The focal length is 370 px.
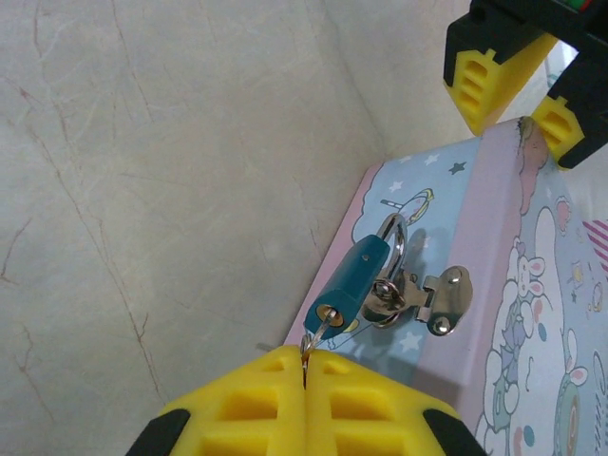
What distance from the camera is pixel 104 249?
110 mm

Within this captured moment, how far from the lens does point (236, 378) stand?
76 mm

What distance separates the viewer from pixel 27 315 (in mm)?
97

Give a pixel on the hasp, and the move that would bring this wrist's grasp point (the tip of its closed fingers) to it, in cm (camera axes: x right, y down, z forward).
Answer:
(429, 295), offset (3.5, -1.6, 1.3)

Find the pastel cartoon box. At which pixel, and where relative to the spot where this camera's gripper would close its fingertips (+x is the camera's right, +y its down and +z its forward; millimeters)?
(532, 285), offset (74, -17, 27)

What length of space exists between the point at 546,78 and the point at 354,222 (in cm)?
39.0

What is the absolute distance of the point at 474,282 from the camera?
0.102 m

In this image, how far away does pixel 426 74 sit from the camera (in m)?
0.239

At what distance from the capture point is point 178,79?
5.12 inches

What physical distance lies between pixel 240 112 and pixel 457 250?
0.308 feet

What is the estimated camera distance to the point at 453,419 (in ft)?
0.199

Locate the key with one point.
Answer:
(308, 344)

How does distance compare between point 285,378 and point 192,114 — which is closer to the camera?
point 285,378

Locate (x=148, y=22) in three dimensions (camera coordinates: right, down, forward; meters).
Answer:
(-0.051, -0.070, 0.125)

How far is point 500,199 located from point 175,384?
0.119 m

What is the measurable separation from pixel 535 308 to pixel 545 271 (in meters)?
0.017

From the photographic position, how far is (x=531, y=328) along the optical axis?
117 millimetres

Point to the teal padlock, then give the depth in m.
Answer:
[349, 285], 0.092 m

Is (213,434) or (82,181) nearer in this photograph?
(213,434)

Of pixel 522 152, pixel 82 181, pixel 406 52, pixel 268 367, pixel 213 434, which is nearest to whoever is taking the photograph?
pixel 213 434

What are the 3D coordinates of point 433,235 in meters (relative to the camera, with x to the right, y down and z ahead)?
(0.045, 0.002, 0.124)
